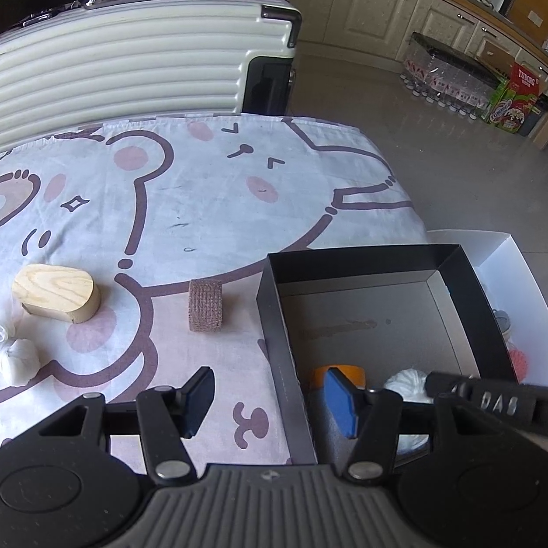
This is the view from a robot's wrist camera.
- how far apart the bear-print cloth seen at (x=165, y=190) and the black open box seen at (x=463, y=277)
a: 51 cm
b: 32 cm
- b: 32 cm
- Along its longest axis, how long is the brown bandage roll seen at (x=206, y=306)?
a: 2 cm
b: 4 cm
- b: 4 cm
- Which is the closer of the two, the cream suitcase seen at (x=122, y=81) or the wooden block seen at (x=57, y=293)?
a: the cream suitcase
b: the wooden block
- b: the wooden block
